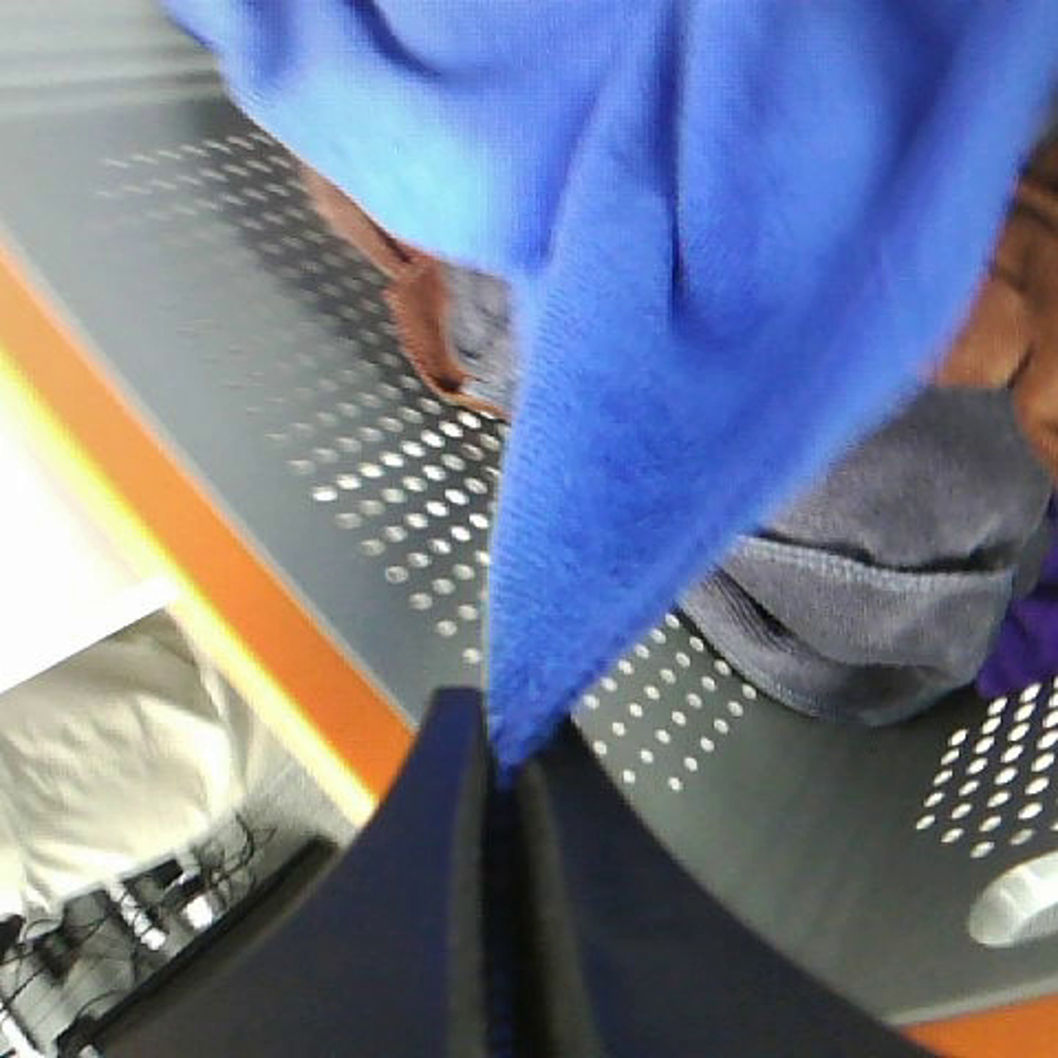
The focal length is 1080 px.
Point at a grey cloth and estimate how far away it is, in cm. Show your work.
Position in the image: (862, 605)
Edges: (763, 686), (1035, 462)
Apparent span = sqrt((1035 - 763)^2 + (686 - 462)^2) = 352 px
True span: about 9.9 cm
Distance from the camera = focal length * true span / apparent span = 1080 * 9.9 / 352 = 30.4 cm
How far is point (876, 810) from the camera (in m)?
0.30
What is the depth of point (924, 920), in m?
0.25
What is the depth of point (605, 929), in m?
0.07
